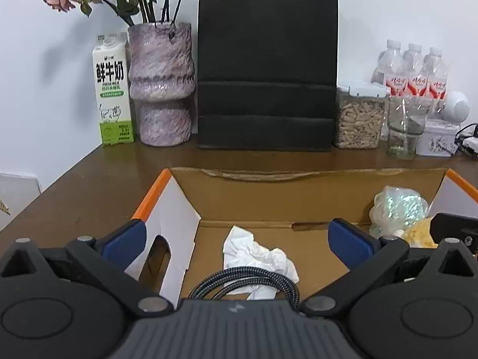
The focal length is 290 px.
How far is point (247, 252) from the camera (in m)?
0.235
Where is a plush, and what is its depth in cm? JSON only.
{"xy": [417, 235], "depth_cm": 20.6}
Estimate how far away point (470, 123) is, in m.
0.583
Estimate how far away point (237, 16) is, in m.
0.461
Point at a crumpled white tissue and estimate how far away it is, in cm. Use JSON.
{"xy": [258, 255], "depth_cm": 23.1}
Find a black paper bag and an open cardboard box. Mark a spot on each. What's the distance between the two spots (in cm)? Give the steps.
Black paper bag: pixel (266, 62), depth ≈ 48.2 cm
Open cardboard box: pixel (278, 196), depth ≈ 29.2 cm
Difference across the image ≈ 20.1 cm
Depth difference = 48.2 - 29.2 = 19.0 cm
Straight-line distance = sqrt(difference across the image^2 + depth difference^2) = sqrt(20.1^2 + 19.0^2) = 27.7 cm
